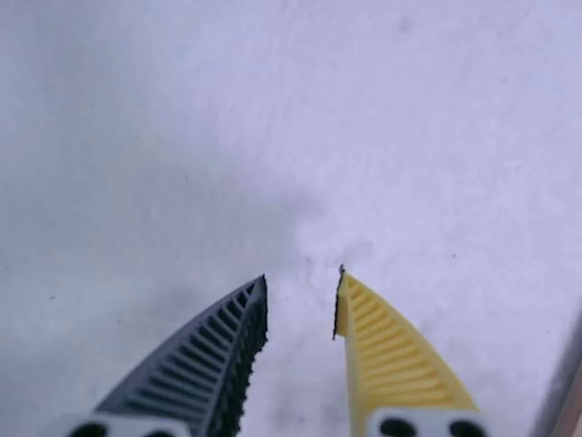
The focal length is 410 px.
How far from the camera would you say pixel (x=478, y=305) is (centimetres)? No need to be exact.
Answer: 15 centimeters.
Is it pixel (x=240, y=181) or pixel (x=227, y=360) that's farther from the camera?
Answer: Pixel (x=240, y=181).
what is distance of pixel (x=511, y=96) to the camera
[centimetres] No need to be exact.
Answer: 16 centimeters.
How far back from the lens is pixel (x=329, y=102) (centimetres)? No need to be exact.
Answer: 15 centimeters.
